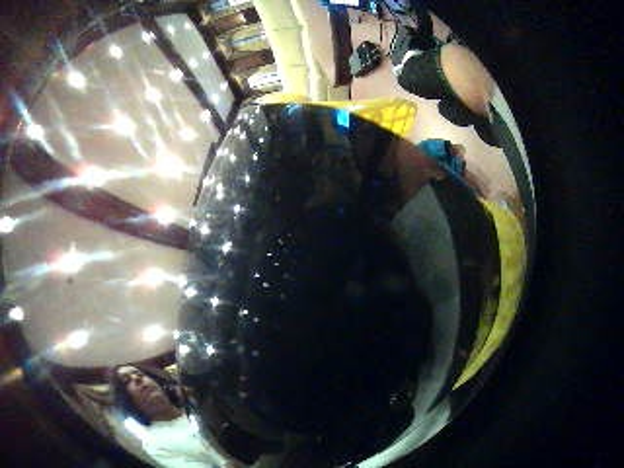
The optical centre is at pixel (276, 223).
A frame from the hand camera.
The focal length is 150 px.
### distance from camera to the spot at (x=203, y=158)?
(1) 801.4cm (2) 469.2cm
(2)

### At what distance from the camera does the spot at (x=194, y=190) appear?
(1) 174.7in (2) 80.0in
(1)

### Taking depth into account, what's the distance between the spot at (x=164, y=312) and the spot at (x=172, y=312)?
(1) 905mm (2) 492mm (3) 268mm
(3)

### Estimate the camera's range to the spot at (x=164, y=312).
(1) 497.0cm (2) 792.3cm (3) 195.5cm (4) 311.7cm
(4)

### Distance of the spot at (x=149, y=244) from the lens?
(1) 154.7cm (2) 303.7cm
(2)

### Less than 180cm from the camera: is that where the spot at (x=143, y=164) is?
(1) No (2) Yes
(1)

